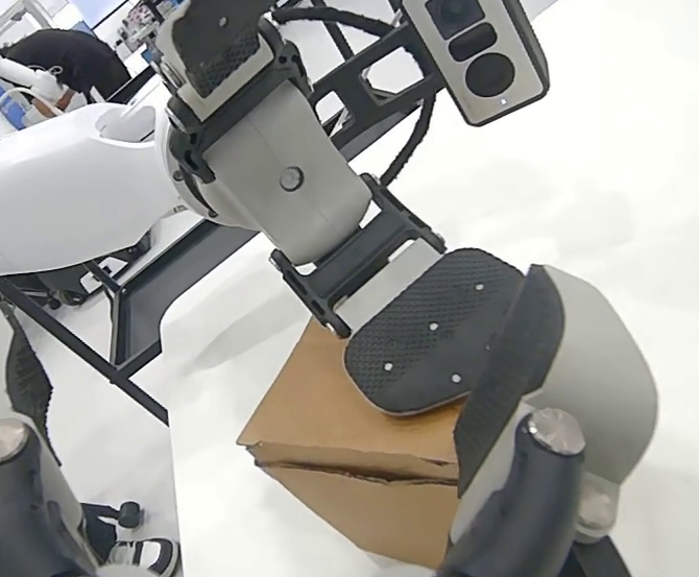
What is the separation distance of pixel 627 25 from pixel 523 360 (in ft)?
1.377

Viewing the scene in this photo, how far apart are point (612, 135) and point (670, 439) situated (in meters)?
0.200

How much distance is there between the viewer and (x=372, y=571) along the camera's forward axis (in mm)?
225

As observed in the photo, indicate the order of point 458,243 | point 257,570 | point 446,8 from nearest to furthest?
point 446,8, point 257,570, point 458,243

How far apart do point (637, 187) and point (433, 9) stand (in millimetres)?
177

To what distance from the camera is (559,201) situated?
1.024ft

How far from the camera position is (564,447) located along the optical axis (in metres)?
0.077

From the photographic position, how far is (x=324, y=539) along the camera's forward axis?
246 mm

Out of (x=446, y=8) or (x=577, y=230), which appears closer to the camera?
(x=446, y=8)

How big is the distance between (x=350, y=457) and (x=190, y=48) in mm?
131

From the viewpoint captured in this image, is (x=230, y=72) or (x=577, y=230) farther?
(x=577, y=230)

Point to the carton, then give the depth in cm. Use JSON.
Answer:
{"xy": [353, 459], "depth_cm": 16.0}

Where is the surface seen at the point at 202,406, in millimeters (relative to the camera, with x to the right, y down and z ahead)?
(-102, 84, 345)

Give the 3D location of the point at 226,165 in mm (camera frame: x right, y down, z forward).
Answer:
(-43, -41, 170)

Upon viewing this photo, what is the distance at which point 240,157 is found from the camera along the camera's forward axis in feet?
0.557

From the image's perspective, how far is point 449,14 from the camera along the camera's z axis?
179mm

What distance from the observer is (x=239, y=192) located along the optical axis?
17.5cm

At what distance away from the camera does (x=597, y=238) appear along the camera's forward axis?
0.283m
